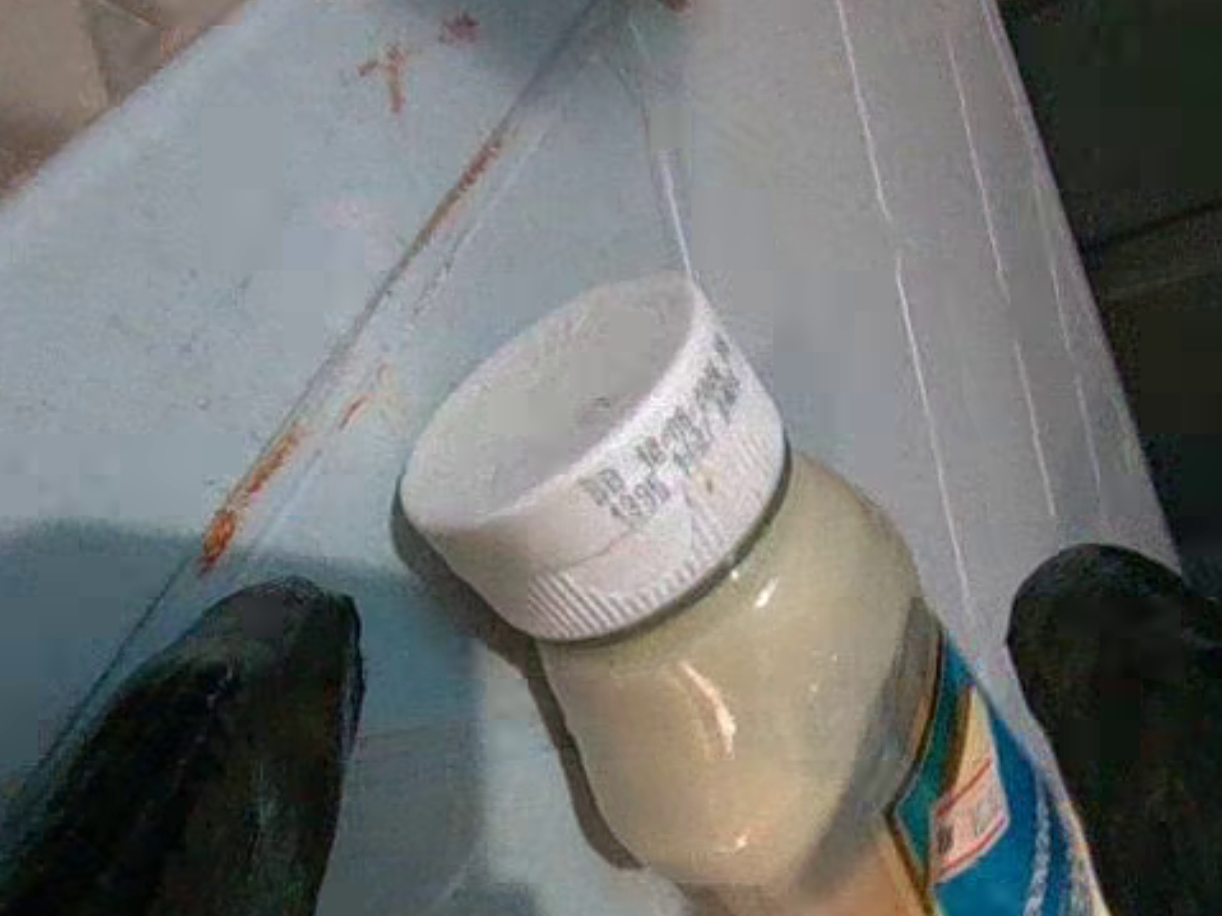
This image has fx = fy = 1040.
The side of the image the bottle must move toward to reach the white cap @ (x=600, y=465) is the left.
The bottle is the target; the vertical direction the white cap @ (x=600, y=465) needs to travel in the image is down.
